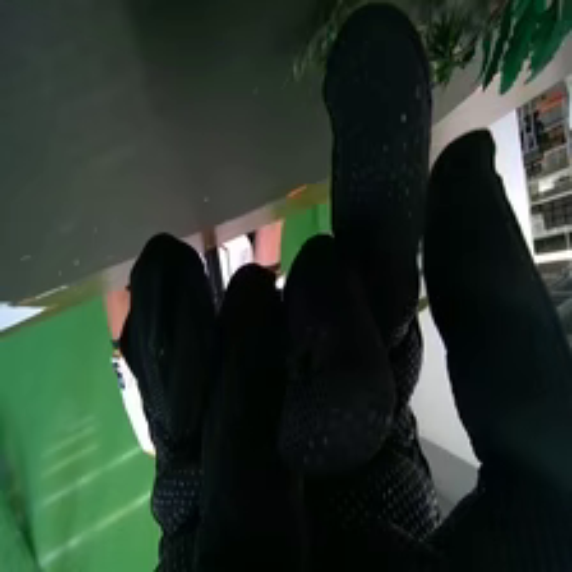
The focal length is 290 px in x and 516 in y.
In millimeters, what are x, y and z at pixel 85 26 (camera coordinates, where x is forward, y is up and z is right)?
(71, 36, -51)

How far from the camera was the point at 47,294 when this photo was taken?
27.1cm

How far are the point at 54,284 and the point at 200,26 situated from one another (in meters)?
0.25

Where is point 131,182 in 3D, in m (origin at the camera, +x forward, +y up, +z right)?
(0.149, 0.029, -0.081)

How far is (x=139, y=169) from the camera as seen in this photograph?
141 mm

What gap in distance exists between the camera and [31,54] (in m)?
0.07

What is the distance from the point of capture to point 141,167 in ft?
0.46

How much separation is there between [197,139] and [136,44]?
0.06 m

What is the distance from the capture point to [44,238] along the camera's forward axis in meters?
0.17

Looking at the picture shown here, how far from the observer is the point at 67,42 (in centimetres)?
7.3

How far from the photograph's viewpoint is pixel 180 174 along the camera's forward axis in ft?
0.54

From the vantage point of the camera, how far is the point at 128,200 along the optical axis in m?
0.17

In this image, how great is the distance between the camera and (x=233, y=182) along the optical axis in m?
0.21

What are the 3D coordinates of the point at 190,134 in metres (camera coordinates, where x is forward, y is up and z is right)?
(0.132, 0.039, -0.045)

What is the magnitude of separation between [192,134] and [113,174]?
0.04m
